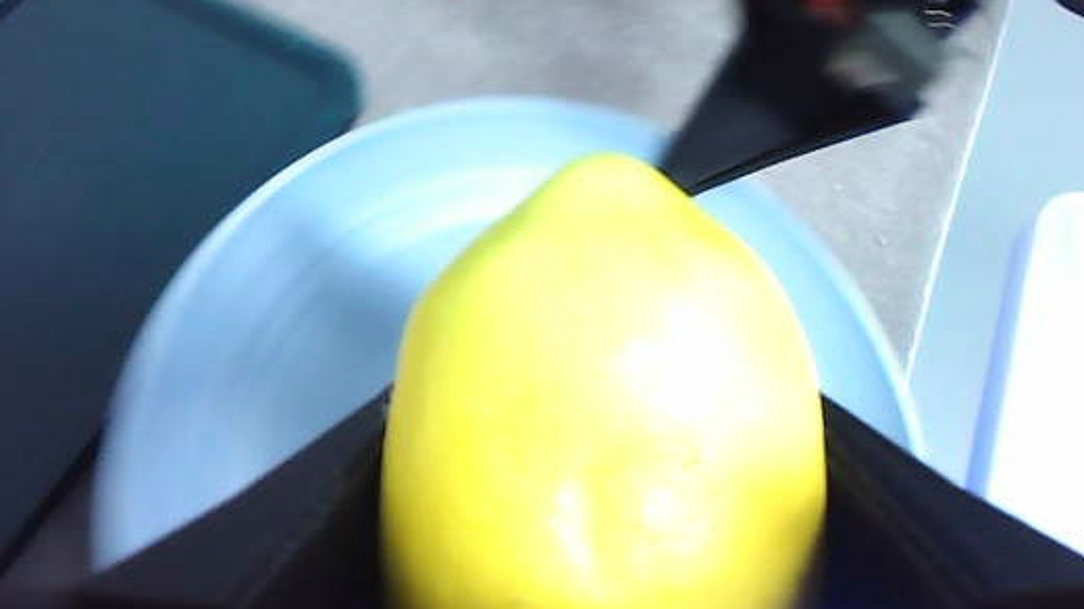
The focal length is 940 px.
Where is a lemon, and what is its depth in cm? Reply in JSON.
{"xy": [604, 495], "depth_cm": 8.7}
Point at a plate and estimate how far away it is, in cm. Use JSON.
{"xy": [302, 354], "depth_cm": 33.0}
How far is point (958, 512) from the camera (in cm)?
9.1
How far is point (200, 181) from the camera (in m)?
0.377
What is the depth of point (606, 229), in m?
0.104
